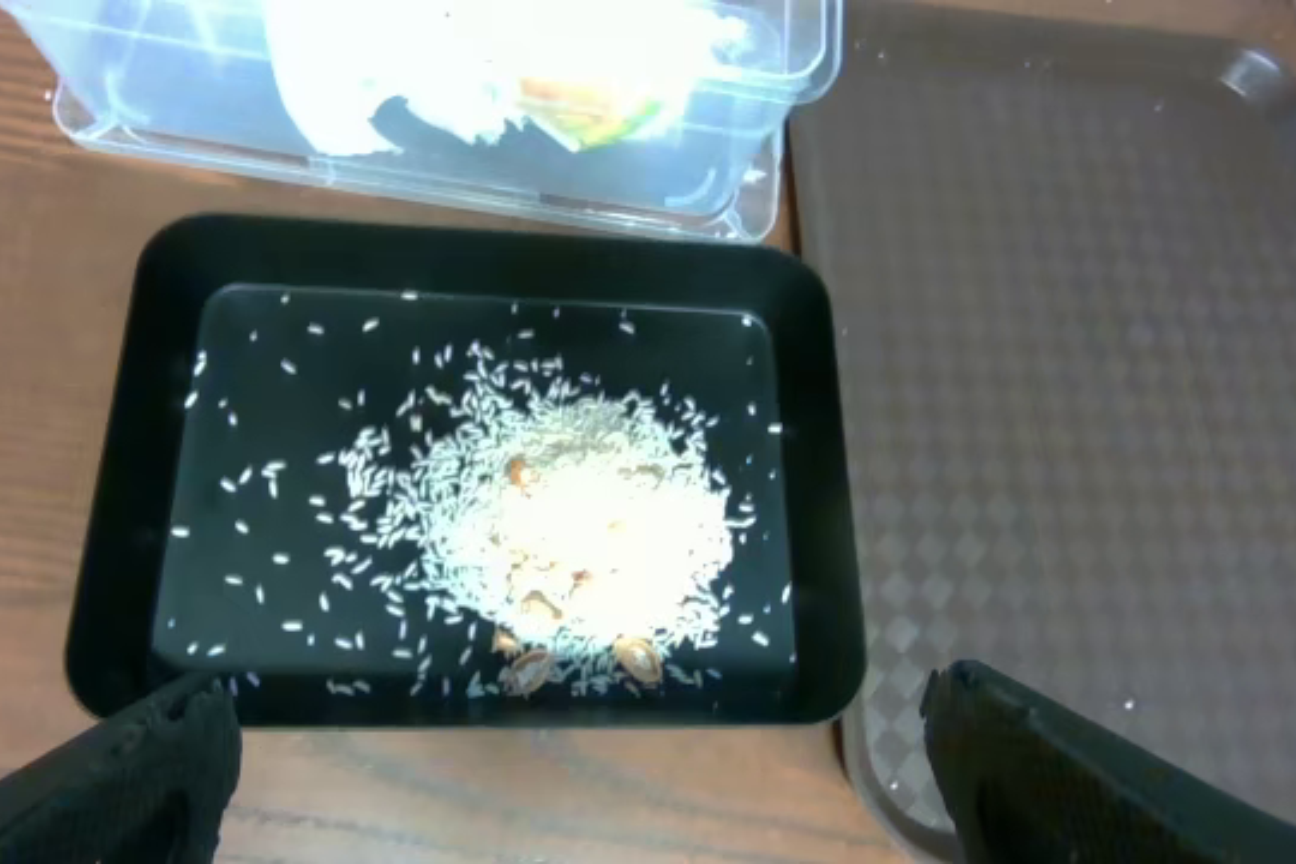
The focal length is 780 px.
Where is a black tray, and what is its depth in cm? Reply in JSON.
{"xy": [246, 277], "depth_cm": 32.6}
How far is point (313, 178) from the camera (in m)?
0.35
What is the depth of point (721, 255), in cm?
32.9
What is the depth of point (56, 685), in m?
0.28
